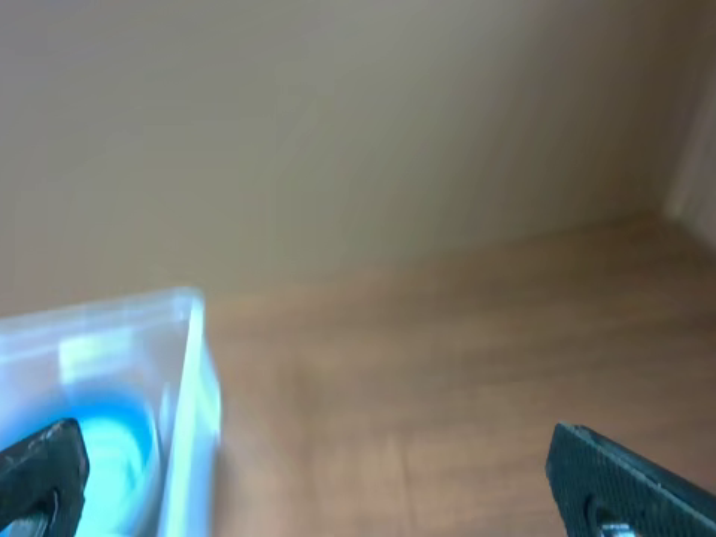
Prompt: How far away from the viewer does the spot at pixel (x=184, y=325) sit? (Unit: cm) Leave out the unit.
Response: 52.5

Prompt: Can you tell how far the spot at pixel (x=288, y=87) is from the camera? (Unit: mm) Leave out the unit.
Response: 573

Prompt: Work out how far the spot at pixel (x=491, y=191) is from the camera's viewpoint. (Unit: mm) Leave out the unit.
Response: 704

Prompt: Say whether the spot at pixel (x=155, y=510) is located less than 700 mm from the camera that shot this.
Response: yes

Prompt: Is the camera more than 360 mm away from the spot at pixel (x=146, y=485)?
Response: yes

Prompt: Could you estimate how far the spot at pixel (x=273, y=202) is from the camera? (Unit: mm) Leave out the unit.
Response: 657

